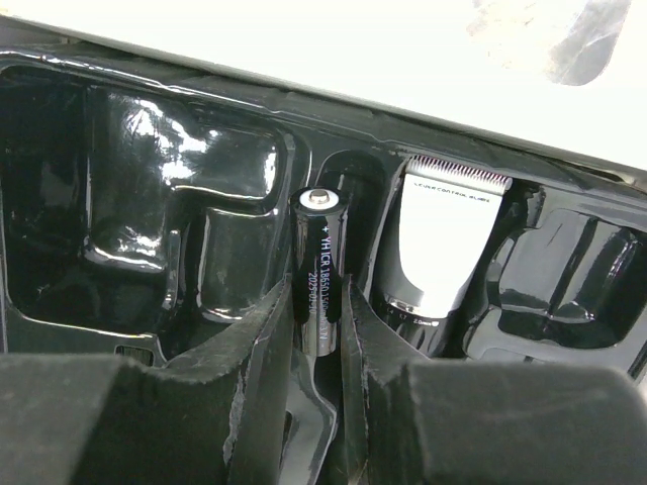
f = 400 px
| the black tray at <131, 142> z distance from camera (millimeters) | 168 |
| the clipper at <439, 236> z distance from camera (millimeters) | 149 |
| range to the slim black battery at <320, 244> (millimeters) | 121 |
